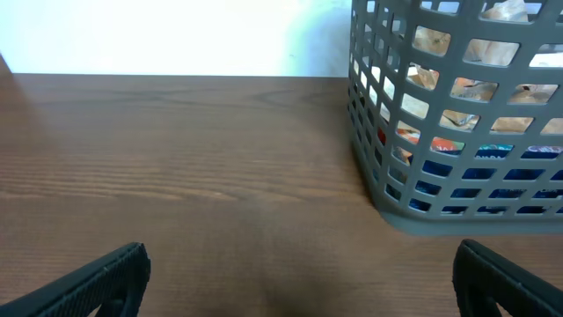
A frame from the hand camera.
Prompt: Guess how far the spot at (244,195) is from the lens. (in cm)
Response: Looks like 32.8 cm.

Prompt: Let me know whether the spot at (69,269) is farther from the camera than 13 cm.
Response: Yep

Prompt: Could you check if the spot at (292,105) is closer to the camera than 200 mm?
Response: Nope

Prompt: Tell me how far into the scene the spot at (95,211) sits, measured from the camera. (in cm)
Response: 30.5 cm.

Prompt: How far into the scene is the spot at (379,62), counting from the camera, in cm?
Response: It's about 24.0 cm away.

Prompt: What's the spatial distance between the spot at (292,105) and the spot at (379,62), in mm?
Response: About 272 mm, straight-line.

